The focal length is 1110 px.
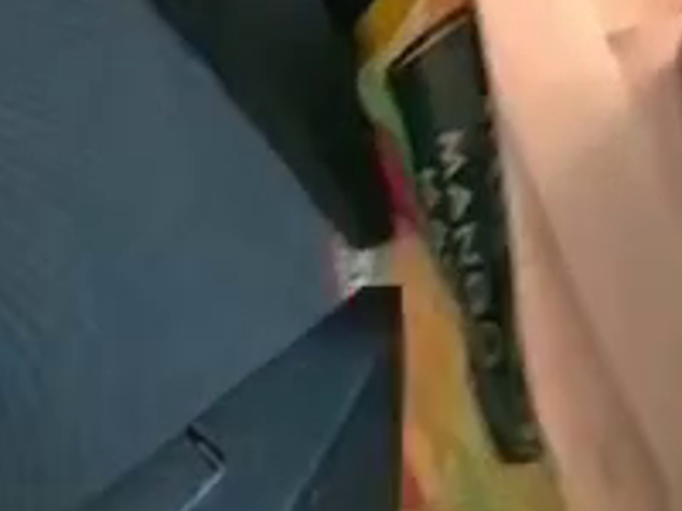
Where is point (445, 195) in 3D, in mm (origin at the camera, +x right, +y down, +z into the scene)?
(11, -6, 117)

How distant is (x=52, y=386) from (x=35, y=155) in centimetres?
7.0

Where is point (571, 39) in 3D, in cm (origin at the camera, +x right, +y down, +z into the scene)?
(7.3, -6.8, 34.0)

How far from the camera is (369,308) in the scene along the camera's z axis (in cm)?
10.0

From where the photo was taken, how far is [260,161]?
0.337 m

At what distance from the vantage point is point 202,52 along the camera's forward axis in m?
0.141

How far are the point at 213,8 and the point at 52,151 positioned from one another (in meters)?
0.226

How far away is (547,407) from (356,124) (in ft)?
0.648

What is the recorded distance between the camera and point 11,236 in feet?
1.112

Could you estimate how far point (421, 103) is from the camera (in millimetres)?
118

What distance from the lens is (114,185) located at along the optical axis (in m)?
0.340

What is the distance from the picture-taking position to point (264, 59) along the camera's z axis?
0.420 feet

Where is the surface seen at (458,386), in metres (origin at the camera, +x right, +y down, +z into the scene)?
(0.013, 0.014, 0.124)

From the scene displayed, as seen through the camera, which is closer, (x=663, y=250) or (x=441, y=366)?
(x=441, y=366)

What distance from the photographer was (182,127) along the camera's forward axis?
1.123 feet

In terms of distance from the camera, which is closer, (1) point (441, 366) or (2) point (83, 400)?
(1) point (441, 366)

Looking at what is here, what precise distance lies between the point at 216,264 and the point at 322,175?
19.9 cm

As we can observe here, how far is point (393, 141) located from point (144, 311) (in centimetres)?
21.5

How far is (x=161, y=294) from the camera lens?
330 mm

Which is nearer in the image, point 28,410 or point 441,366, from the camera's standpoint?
point 441,366

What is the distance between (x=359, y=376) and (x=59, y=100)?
28.4 cm
